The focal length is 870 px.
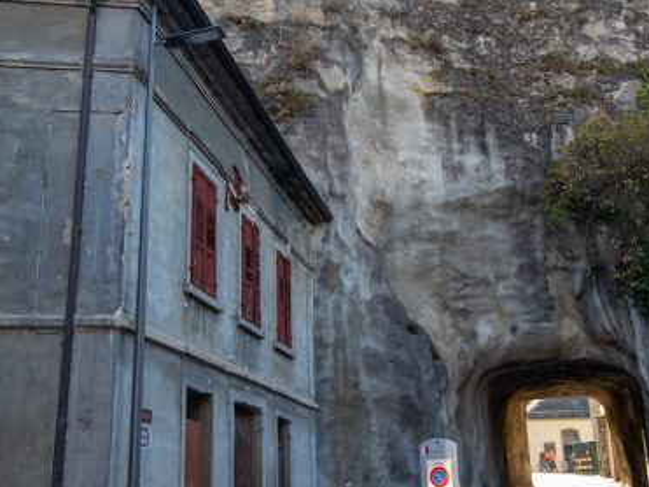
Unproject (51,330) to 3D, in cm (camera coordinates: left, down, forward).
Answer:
(293, 91, 934)

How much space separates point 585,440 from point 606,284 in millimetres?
48313

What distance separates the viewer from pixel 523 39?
24.1m

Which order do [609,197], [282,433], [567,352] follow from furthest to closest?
[567,352]
[609,197]
[282,433]

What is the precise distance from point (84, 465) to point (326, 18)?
49.7ft

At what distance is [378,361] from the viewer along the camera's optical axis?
66.0ft

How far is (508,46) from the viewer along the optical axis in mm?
23865

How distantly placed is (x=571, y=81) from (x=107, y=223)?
1708 cm

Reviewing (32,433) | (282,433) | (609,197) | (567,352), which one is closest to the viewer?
(32,433)

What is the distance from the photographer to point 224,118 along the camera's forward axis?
45.9 ft

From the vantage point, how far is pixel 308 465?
17.8 metres

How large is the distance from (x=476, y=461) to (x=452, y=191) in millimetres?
7743

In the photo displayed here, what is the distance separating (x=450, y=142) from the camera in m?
22.4

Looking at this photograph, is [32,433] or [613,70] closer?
[32,433]

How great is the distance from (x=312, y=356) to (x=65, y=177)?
1032 cm

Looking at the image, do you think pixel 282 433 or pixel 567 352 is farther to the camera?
pixel 567 352

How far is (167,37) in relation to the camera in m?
10.6

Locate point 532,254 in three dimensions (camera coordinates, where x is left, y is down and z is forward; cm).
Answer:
(-533, 24, 2229)

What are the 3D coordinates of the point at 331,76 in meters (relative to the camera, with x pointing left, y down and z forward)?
(-0.17, -4.12, 20.98)

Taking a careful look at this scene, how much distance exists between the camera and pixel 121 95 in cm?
1015

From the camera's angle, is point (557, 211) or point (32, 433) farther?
point (557, 211)

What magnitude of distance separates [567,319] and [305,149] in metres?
8.37

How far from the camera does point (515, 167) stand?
22.2 metres
